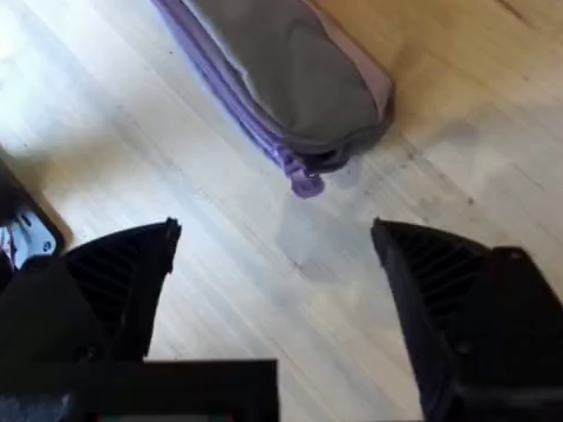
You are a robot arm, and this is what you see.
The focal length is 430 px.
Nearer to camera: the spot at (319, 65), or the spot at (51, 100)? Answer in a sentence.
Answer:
It's the spot at (319, 65).
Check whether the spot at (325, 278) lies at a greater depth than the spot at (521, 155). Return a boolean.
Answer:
True
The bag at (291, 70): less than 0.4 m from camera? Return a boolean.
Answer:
True
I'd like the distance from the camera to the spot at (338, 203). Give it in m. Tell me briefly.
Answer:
Looks like 0.299 m.
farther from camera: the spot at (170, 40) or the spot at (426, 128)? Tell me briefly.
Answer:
The spot at (170, 40).
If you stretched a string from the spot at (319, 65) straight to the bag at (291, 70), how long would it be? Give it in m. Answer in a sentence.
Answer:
My estimate is 0.019 m.
